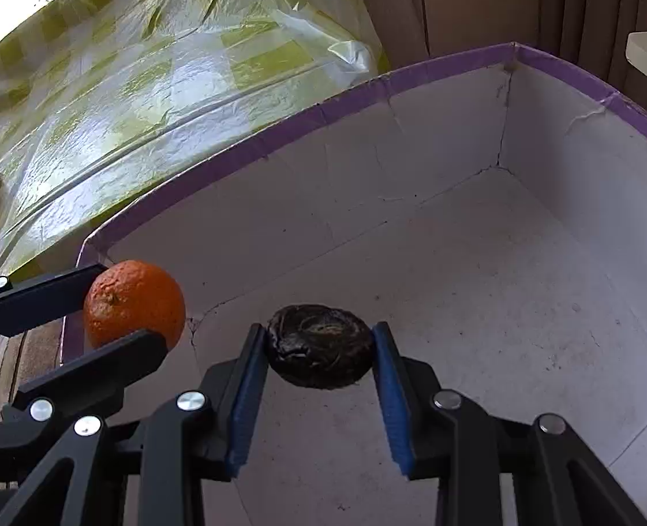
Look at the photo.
Say which is more distant from the camera: the surface at x=229, y=384 or the surface at x=500, y=137.
Answer: The surface at x=500, y=137
Compute the depth of the surface at x=389, y=257 in camera coordinates.
Answer: 25 cm
Report the point-to-point distance between the surface at x=500, y=137 and the surface at x=316, y=417.
Answer: 24 cm
